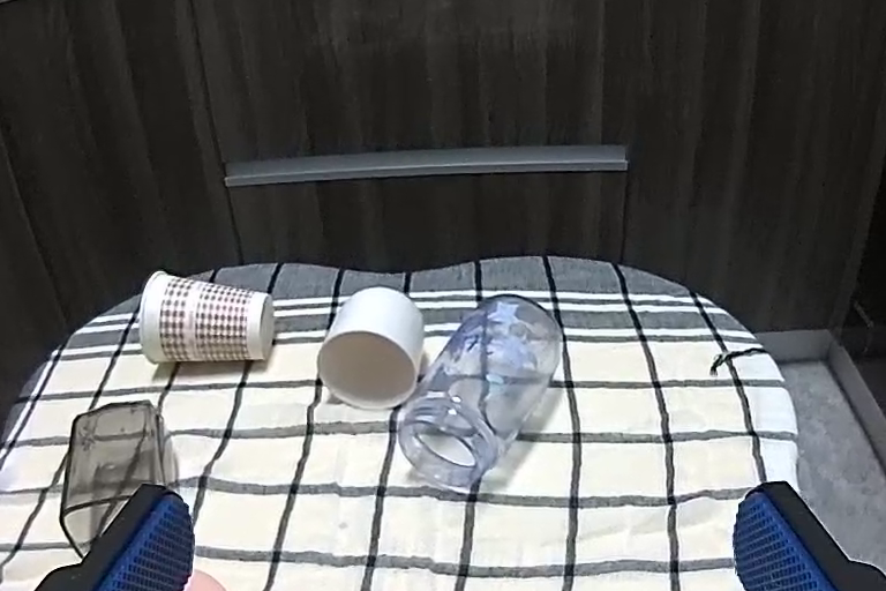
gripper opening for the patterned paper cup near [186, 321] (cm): 5.9
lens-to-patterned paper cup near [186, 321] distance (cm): 50.2
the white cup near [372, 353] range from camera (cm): 46.3
